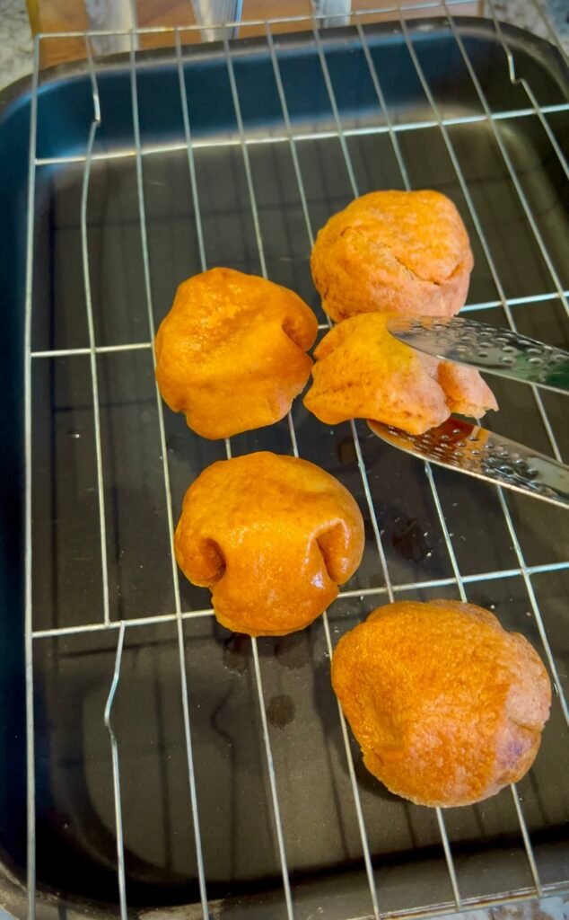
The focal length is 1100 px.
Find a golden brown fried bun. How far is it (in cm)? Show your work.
Position in the image: (442, 700)
Endpoints: (348, 632), (530, 765)
Size in pixels = sqrt((530 - 348)**2 + (765 - 632)**2) = 225 px
True size ~ 7.2 cm
Distance = focal length * true size / size in pixels = 1100 * 7.2 / 225 = 35.2 cm
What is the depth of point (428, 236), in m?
0.406
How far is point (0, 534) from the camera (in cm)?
42.3
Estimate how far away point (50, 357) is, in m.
0.469
